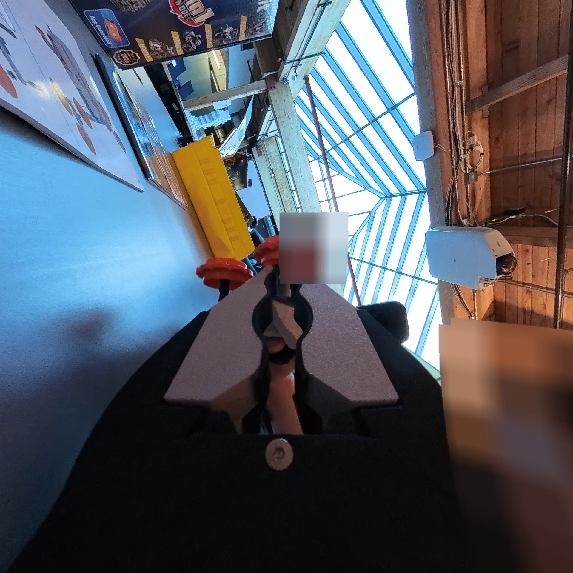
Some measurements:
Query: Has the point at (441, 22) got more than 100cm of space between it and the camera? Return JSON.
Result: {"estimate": true}
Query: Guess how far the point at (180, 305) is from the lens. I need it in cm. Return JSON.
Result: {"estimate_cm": 21.3}
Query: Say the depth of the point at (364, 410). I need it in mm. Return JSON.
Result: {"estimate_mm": 62}
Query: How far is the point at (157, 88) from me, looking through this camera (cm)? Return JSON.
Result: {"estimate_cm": 376.1}
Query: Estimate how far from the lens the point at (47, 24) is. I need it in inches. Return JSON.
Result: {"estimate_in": 6.2}
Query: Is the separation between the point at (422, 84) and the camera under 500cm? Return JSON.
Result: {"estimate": true}
